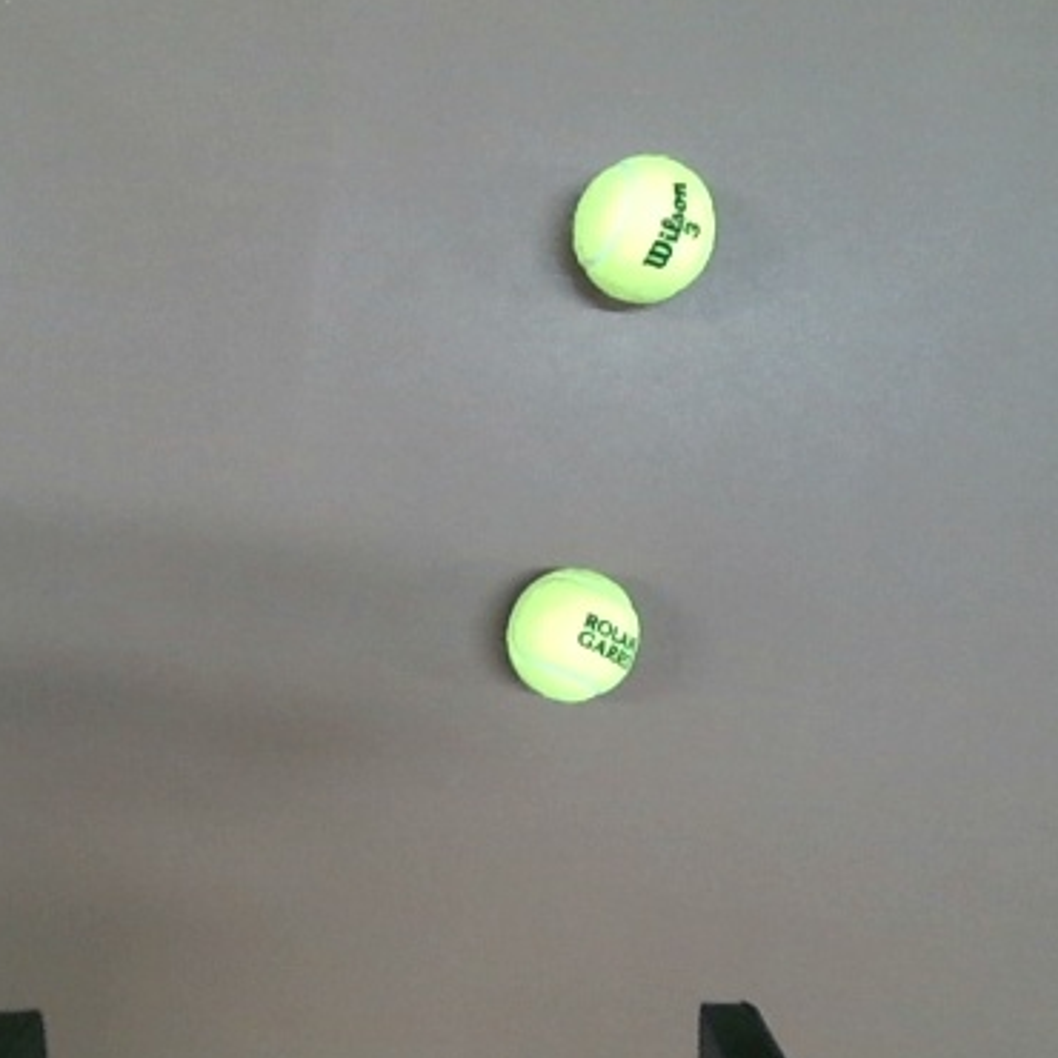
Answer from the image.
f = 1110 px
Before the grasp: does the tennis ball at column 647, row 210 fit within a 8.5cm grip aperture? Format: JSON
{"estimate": true}

